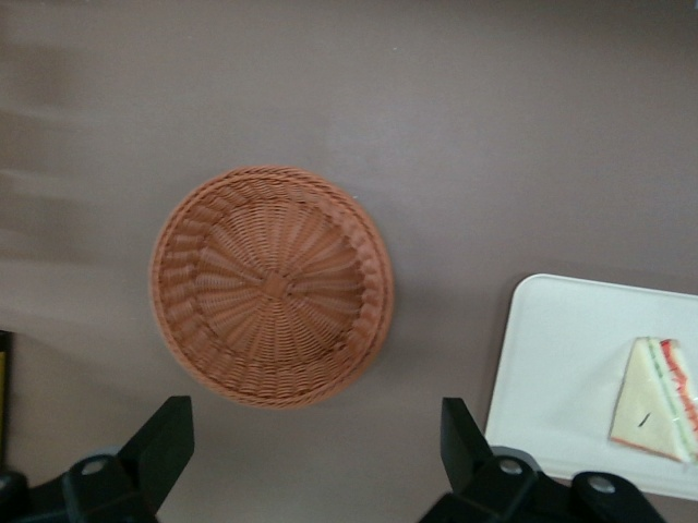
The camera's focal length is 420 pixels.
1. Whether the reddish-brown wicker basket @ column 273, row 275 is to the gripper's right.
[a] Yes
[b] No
b
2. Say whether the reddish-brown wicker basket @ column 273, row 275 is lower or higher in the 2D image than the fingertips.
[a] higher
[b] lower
a
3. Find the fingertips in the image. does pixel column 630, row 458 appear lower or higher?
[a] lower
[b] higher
a
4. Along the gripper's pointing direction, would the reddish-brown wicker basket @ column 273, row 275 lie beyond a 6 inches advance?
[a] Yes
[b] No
a
